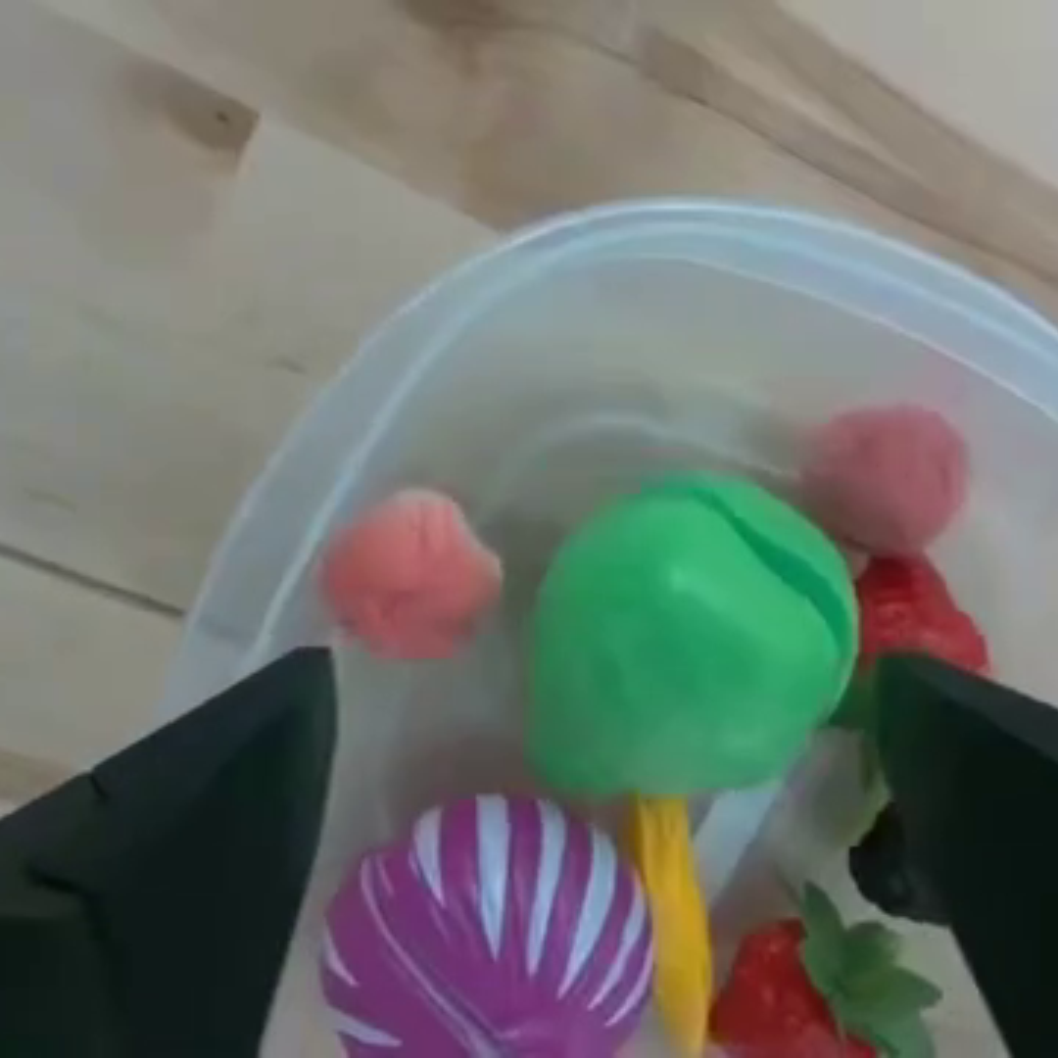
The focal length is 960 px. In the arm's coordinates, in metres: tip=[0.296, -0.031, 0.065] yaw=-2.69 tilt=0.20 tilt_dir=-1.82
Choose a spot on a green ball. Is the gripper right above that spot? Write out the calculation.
Green ball: at (695, 606)
Spot straight below the gripper: (585, 610)
Error right in the image ~ 0.016 m
Error up in the image ~ 0.001 m
Image right, in the arm's axes = (cos(yaw), sin(yaw)) = (cos(-2.69), sin(-2.69)) = (-0.900, -0.436)
Image up, in the arm's axes = (-sin(yaw), cos(yaw)) = (0.436, -0.900)
Move = error right * image right + error up * image up = 0.016 * (-0.900, -0.436) + 0.001 * (0.436, -0.900) = (-0.014, -0.008) m
New position = tip + move = (0.296, -0.031) + (-0.014, -0.008) = (0.282, -0.039) m
Length of the move = sqrt((-0.014)**2 + (-0.008)**2) = 0.016 m
Lined up (within 0.02 m)? 0.016 < 0.02, so yes
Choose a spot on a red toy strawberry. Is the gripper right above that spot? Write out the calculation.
Red toy strawberry: at (818, 1000)
Spot straight below the gripper: (585, 610)
Error right in the image ~ 0.051 m
Error up in the image ~ -0.089 m
Image right, in the arm's axes = (cos(yaw), sin(yaw)) = (cos(-2.69), sin(-2.69)) = (-0.900, -0.436)
Image up, in the arm's axes = (-sin(yaw), cos(yaw)) = (0.436, -0.900)
Move = error right * image right + error up * image up = 0.051 * (-0.900, -0.436) + (-0.089) * (0.436, -0.900) = (-0.085, 0.058) m
New position = tip + move = (0.296, -0.031) + (-0.085, 0.058) = (0.211, 0.027) m
Length of the move = sqrt((-0.085)**2 + 0.058**2) = 0.103 m
Lined up (within 0.02 m)? 0.103 >= 0.02, so no
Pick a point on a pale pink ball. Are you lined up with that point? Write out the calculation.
Pale pink ball: at (412, 574)
Spot straight below the gripper: (585, 610)
Error right in the image ~ -0.025 m
Error up in the image ~ 0.004 m
Image right, in the arm's axes = (cos(yaw), sin(yaw)) = (cos(-2.69), sin(-2.69)) = (-0.900, -0.436)
Image up, in the arm's axes = (-sin(yaw), cos(yaw)) = (0.436, -0.900)
Move = error right * image right + error up * image up = -0.025 * (-0.900, -0.436) + 0.004 * (0.436, -0.900) = (0.024, 0.007) m
New position = tip + move = (0.296, -0.031) + (0.024, 0.007) = (0.320, -0.024) m
Length of the move = sqrt(0.024**2 + 0.007**2) = 0.025 m
Lined up (within 0.02 m)? 0.025 >= 0.02, so no
